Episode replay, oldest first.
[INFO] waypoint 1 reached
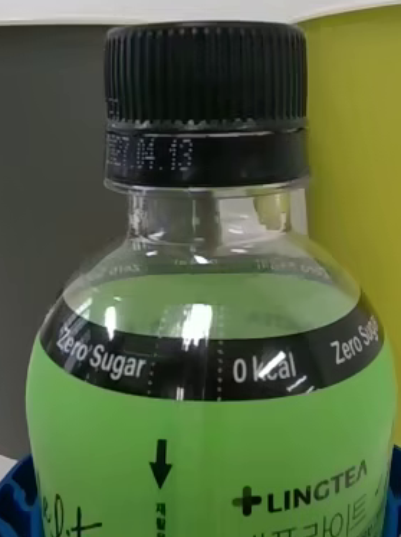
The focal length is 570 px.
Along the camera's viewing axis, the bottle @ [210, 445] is 8.0 centimeters out.
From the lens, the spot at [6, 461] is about 32.4 centimeters away.
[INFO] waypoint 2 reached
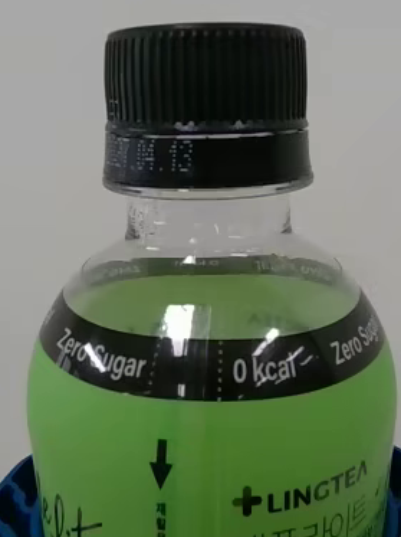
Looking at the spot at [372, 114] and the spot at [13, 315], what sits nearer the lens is the spot at [372, 114].
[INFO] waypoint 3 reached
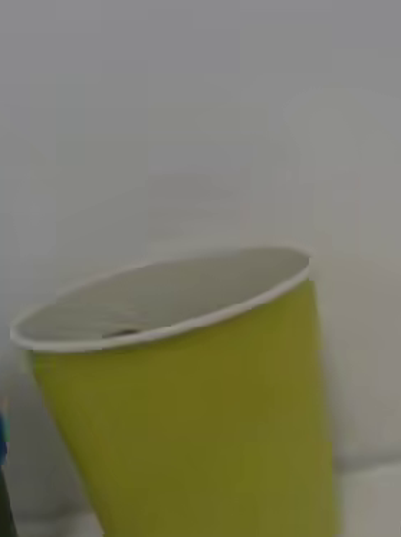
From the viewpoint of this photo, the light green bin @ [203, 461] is 31.3 centimeters away.
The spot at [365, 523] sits 45.0 centimeters from the camera.
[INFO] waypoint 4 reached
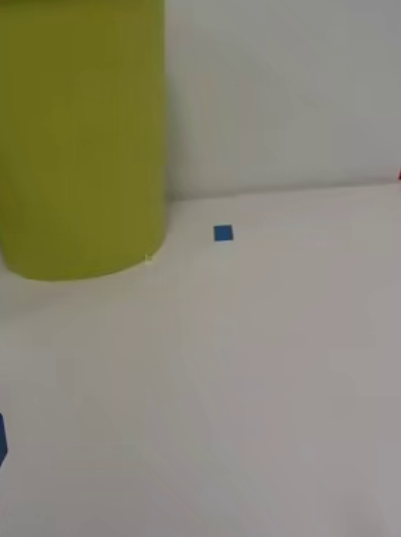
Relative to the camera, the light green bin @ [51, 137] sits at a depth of 42.6 centimeters.
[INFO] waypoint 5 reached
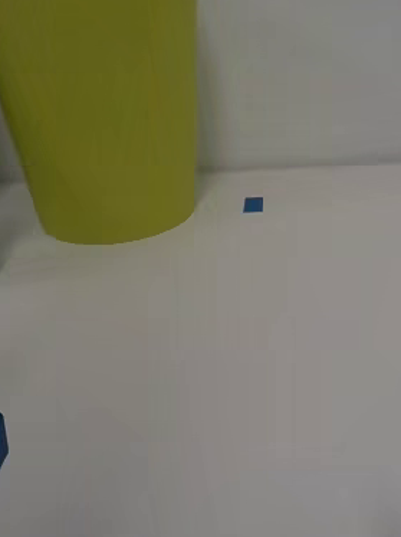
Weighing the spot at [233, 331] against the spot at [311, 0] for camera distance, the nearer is the spot at [233, 331].
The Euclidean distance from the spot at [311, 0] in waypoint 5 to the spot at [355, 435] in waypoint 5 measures 45.7 centimeters.
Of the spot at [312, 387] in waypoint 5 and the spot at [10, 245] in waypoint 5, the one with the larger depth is the spot at [10, 245] in waypoint 5.
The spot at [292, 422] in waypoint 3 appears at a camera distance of 33.3 centimeters.
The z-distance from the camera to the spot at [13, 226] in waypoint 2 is 27.1 centimeters.
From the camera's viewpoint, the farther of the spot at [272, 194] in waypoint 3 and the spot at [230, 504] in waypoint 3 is the spot at [272, 194] in waypoint 3.
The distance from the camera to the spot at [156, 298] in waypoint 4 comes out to 45.7 centimeters.
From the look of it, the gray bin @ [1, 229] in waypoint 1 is 25.9 centimeters from the camera.
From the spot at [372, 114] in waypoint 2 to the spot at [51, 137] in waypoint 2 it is 14.3 centimeters.
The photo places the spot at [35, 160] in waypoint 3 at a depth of 47.4 centimeters.
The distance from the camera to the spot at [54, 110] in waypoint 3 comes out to 46.2 centimeters.
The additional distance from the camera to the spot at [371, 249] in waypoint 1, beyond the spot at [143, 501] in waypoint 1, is 17.0 centimeters.
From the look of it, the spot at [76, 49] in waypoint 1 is 23.1 centimeters from the camera.
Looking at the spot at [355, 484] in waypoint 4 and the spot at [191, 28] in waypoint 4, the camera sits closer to the spot at [355, 484] in waypoint 4.
